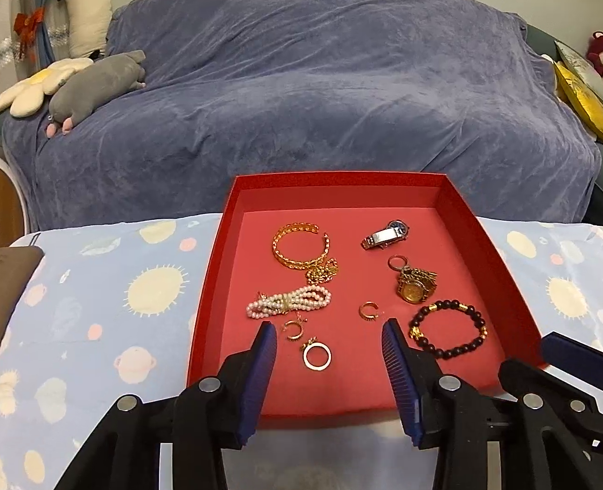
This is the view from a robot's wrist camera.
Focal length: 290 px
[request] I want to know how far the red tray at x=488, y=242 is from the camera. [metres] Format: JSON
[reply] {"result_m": 0.219}
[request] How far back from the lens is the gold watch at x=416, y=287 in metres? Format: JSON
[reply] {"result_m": 0.227}
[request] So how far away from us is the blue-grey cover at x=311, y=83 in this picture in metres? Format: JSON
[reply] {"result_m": 0.730}
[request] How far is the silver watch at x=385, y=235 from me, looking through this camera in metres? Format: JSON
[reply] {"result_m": 0.271}
